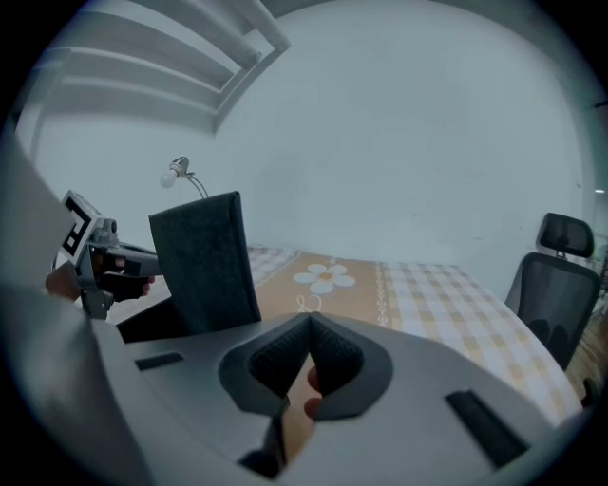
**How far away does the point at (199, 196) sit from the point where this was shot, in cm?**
about 66.7 centimetres

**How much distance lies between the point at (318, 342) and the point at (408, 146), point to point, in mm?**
about 597 millimetres

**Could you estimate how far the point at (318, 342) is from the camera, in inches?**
about 3.5 inches

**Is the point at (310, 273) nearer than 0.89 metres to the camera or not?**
yep

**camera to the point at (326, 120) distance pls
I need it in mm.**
about 447 millimetres

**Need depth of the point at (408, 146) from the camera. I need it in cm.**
about 37.2 centimetres

